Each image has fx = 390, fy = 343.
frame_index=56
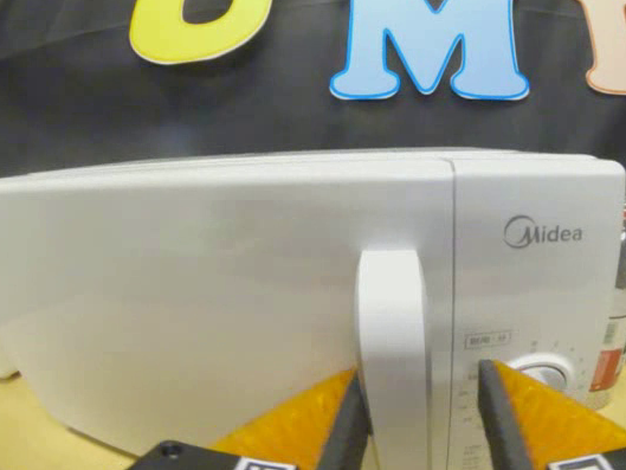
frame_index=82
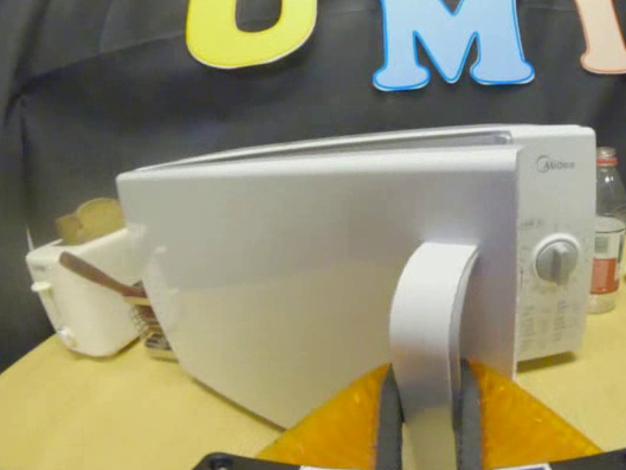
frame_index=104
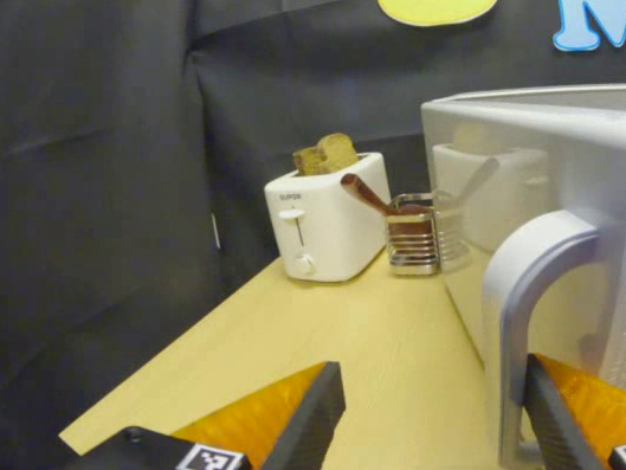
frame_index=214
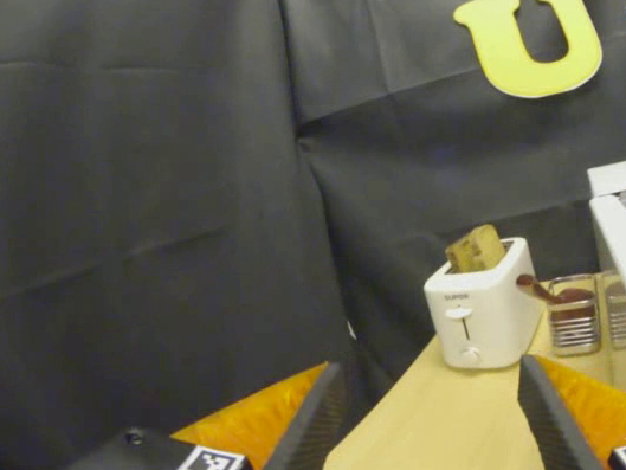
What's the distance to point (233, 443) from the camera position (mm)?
96 mm.
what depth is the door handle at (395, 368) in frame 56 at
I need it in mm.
123 mm.
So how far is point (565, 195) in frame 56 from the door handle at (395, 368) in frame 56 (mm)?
98 mm.
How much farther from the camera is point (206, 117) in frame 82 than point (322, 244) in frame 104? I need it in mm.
200 mm.
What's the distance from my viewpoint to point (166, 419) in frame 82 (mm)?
354 mm.
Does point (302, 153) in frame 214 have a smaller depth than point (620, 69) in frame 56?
Nope.
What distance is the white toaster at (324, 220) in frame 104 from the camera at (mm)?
529 mm.
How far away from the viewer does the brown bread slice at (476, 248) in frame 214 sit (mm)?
534 mm.
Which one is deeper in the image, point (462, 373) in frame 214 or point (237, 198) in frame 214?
Point (237, 198) in frame 214.
